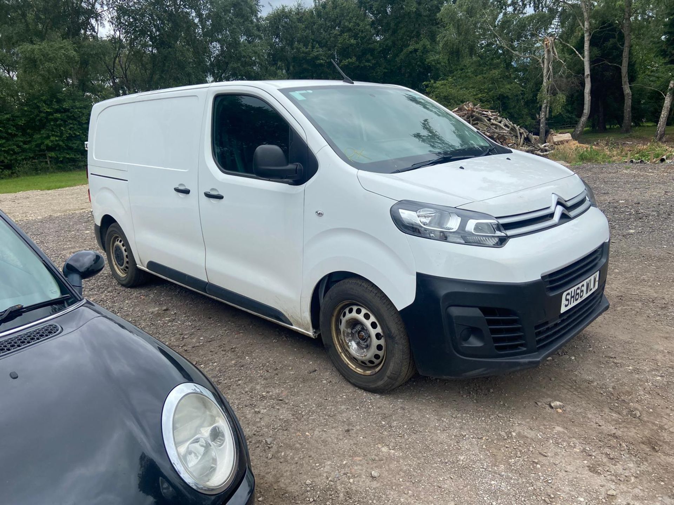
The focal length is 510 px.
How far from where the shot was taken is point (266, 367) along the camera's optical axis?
379cm

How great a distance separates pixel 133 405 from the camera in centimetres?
181

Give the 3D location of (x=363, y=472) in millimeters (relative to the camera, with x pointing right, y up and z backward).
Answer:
(139, -1139, -2652)

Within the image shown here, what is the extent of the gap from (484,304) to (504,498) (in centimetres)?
93

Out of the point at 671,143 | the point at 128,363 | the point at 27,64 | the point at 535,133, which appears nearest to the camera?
the point at 128,363

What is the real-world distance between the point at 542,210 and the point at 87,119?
29.8 m

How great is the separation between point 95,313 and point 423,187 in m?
1.82

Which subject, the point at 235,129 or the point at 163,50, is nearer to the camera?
the point at 235,129

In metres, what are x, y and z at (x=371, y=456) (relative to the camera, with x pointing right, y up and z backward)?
(0.19, -1.10, -2.76)

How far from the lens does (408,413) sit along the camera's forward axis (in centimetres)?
311

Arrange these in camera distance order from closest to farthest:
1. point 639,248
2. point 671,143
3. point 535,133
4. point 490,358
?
point 490,358 < point 639,248 < point 671,143 < point 535,133

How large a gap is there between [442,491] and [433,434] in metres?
0.45

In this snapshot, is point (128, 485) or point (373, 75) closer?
point (128, 485)

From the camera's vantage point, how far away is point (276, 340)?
4211 mm

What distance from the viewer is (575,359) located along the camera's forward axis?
11.8ft

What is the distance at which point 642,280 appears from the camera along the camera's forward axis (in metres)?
5.01

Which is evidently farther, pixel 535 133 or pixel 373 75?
pixel 373 75

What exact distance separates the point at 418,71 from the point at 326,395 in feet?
153

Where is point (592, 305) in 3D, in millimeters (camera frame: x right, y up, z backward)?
(1656, -345, -3320)

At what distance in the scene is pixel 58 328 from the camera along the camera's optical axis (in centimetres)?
212

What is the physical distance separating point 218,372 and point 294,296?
2.78ft

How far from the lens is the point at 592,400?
123 inches

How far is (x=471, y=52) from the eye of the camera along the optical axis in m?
33.9
